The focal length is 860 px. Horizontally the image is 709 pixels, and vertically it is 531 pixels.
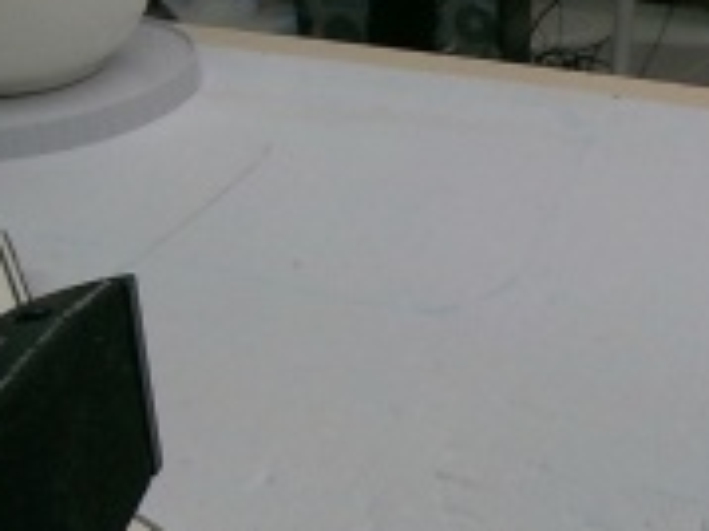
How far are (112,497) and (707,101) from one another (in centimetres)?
40.0

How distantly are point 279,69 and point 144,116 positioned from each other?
88 mm

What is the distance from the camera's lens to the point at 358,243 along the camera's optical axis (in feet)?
1.03

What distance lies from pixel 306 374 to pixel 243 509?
0.164 feet

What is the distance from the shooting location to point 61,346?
0.267 feet

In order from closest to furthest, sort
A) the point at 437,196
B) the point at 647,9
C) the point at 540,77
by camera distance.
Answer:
the point at 437,196
the point at 540,77
the point at 647,9

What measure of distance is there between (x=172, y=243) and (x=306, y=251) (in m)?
0.05

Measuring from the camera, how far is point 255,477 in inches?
8.73

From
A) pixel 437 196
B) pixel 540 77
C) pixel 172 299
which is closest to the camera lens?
pixel 172 299

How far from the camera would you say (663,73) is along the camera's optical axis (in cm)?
216.6

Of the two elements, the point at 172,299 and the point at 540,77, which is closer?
the point at 172,299

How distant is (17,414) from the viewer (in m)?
0.07

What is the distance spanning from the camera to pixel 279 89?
446 mm

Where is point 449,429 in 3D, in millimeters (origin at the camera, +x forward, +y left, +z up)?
(229, -26, -44)

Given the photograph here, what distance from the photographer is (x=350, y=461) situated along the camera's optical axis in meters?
0.22

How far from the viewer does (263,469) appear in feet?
0.73

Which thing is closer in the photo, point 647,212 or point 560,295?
point 560,295

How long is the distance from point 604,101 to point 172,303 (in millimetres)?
232

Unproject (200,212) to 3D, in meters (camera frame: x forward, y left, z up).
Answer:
(0.341, 0.058, 0.020)

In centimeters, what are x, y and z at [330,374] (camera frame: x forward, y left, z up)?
(25.2, 0.6, -3.2)

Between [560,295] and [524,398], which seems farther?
[560,295]

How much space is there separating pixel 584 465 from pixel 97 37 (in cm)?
30.2

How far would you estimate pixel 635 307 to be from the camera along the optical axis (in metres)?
0.27
